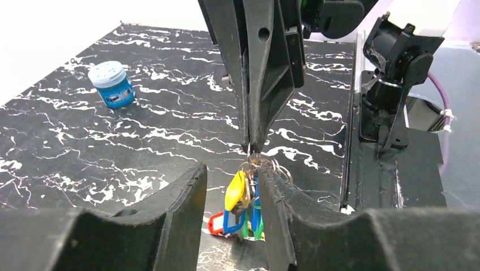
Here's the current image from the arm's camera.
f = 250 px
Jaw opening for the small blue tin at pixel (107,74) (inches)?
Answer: 2.4 inches
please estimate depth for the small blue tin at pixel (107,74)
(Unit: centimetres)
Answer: 45.2 centimetres
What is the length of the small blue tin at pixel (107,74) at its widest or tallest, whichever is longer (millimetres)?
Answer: 90 millimetres
